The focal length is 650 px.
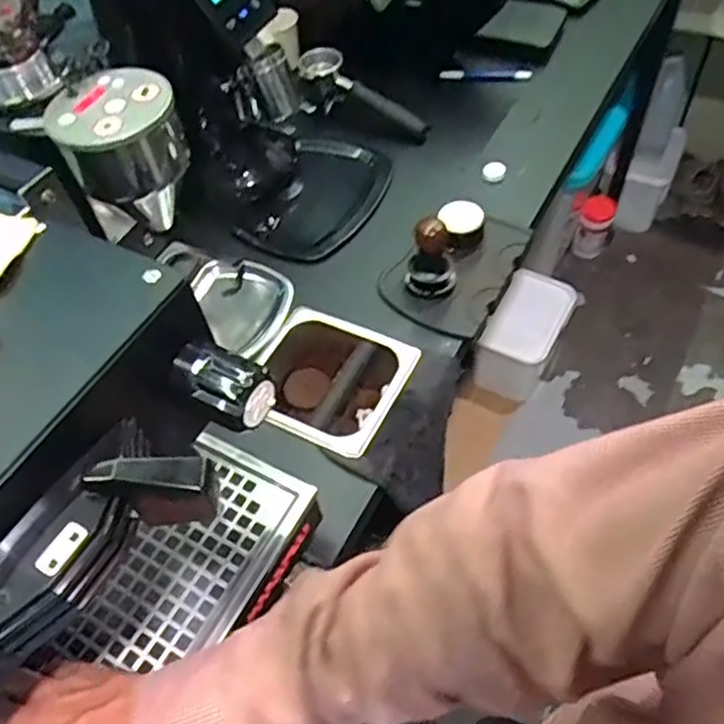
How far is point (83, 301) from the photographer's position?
1.221 feet

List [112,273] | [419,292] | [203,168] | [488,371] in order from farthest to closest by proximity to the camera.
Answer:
[488,371], [203,168], [419,292], [112,273]

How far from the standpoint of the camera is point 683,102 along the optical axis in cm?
209.0

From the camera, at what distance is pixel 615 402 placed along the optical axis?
196.9 centimetres

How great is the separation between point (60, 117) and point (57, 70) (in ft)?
0.281

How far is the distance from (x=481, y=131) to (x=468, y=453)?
103.3 centimetres

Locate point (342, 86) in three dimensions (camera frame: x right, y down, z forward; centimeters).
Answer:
(-3.0, -42.4, 100.9)

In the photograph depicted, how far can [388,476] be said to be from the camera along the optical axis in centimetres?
69.6

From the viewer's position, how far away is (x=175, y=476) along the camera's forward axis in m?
0.323

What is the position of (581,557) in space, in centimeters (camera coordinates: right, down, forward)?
(10.5, 9.3, 31.3)

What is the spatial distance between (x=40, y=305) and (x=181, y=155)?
1.175ft

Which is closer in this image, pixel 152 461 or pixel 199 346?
pixel 152 461

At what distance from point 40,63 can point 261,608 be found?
0.569 m

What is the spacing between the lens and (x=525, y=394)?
1821 millimetres

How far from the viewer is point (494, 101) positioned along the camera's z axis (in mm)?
1131

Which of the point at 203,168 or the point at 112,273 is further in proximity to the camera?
the point at 203,168

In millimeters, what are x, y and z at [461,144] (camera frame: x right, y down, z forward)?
(192, -419, 1265)

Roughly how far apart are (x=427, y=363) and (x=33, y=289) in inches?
18.79

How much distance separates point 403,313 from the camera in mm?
824

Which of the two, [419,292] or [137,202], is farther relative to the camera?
[419,292]

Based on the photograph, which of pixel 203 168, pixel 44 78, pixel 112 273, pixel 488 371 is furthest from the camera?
pixel 488 371

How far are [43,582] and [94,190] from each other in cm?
45.4

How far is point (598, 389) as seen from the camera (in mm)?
1971
